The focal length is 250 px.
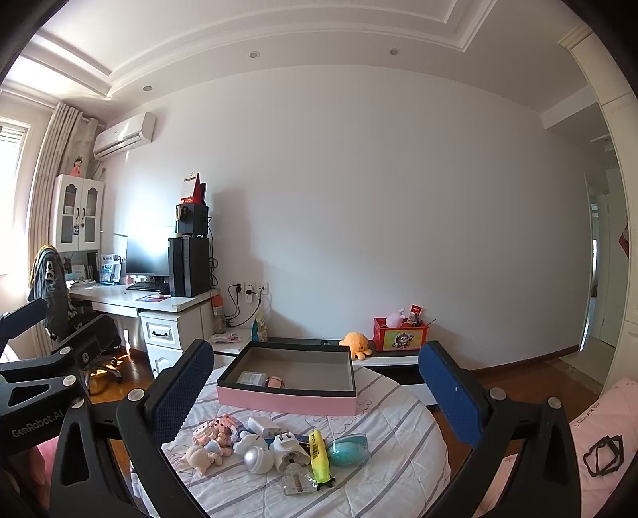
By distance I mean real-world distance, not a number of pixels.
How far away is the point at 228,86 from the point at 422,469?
8.248ft

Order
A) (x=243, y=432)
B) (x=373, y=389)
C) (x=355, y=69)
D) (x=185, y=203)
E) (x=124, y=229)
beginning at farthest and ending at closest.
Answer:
(x=124, y=229) > (x=355, y=69) > (x=185, y=203) > (x=373, y=389) > (x=243, y=432)

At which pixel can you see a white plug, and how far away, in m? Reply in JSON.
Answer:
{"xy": [285, 444], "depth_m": 0.290}

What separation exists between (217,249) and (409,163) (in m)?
1.531

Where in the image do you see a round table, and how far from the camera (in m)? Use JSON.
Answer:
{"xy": [399, 422], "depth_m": 0.382}

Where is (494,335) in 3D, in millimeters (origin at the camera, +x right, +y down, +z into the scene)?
(1507, 526, 1606)

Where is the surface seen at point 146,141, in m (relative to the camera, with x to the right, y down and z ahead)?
(-1.556, -1.217, 1.628)

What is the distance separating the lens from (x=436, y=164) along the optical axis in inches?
61.05

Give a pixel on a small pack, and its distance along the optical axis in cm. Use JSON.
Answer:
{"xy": [251, 377], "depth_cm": 50.4}

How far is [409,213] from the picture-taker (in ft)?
5.222

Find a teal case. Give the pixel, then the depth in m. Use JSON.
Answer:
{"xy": [348, 450], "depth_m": 0.284}

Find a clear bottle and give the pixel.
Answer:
[297, 480]

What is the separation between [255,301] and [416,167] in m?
1.507

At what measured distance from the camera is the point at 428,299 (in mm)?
1622

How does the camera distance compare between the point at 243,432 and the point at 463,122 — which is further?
the point at 463,122

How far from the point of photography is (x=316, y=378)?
57.2cm

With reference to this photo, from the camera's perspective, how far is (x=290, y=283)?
1.667 m

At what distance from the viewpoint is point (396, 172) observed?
1.577 meters

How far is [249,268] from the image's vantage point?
1676 mm

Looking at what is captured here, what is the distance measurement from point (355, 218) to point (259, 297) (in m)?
0.849

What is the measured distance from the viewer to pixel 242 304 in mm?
1676

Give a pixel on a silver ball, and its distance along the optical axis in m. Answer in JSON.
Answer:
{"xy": [258, 458], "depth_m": 0.262}

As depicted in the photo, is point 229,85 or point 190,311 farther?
point 229,85
